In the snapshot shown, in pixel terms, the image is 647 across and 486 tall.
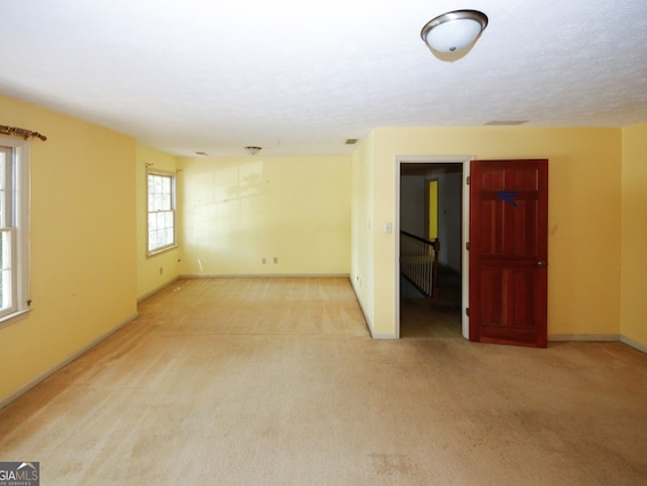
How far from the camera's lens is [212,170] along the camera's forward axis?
7503 mm

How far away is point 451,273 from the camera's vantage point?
8040 mm

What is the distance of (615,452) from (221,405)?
262cm

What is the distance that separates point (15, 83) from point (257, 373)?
2838 millimetres

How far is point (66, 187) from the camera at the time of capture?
362cm

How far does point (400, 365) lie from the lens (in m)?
3.54

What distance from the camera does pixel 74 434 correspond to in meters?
2.50

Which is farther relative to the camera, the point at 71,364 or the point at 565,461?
the point at 71,364

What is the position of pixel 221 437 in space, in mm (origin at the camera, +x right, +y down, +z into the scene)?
(-663, 1263, 2463)

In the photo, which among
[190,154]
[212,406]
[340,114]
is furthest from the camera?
[190,154]

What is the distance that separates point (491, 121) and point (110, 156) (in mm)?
4209

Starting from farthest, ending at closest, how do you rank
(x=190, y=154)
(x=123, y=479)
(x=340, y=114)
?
(x=190, y=154)
(x=340, y=114)
(x=123, y=479)

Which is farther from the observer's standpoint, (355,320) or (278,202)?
(278,202)

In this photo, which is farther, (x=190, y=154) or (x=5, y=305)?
(x=190, y=154)

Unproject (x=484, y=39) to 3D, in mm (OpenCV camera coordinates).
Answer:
(843, -1062, 1951)

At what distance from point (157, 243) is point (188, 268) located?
1.09m

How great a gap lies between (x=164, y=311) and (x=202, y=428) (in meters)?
3.16

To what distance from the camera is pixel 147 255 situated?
6172 millimetres

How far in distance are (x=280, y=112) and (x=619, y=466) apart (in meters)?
3.52

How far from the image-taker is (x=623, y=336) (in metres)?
4.11

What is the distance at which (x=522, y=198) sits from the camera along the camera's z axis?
3914mm

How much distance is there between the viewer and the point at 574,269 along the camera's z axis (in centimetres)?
414

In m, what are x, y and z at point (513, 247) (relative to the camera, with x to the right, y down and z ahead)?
(2.02, 0.05, 3.98)
